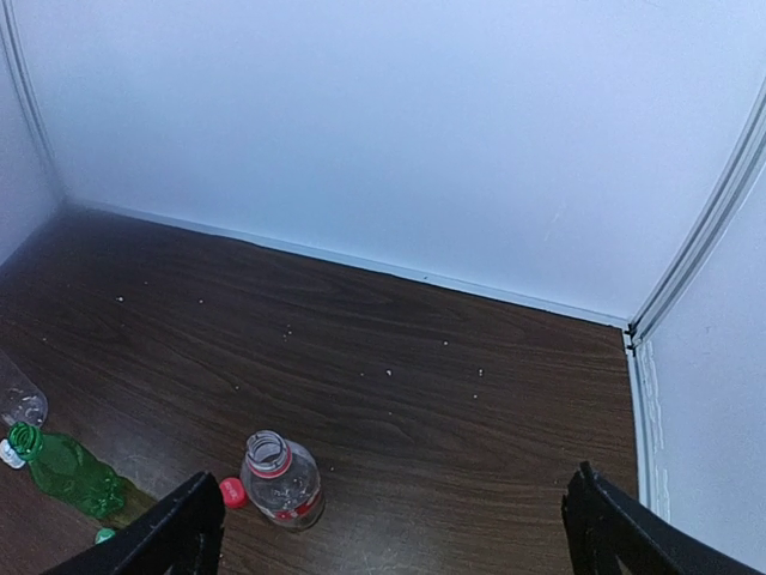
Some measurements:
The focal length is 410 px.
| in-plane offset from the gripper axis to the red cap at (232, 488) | Left by 15.7 cm, then down by 23.7 cm. |
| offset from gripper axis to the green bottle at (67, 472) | Left by 27.6 cm, then down by 15.7 cm. |
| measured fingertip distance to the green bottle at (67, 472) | 33.2 cm. |
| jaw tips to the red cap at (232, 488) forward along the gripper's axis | 17.7 cm. |
